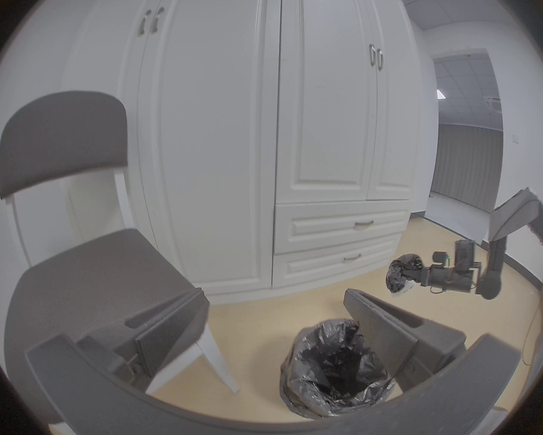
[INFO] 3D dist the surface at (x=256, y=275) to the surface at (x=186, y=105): 0.600 m
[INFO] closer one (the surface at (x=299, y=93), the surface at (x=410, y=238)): the surface at (x=299, y=93)
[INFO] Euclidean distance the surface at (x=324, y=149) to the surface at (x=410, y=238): 1.437 m
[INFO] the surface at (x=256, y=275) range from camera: 0.580 m
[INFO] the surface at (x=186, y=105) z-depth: 0.319 m
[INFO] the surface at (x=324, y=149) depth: 0.462 m
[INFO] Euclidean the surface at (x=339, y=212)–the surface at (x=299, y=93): 0.425 m
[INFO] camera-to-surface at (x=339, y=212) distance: 0.554 m
